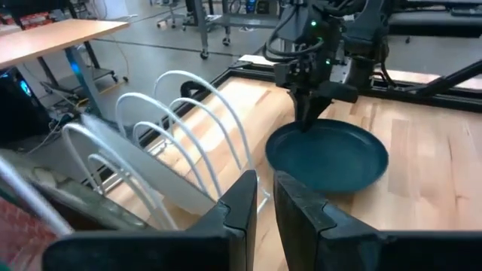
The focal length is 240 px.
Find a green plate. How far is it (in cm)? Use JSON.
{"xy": [327, 153], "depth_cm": 44.0}
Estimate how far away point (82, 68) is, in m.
1.924
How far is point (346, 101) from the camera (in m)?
0.402
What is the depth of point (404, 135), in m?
0.473
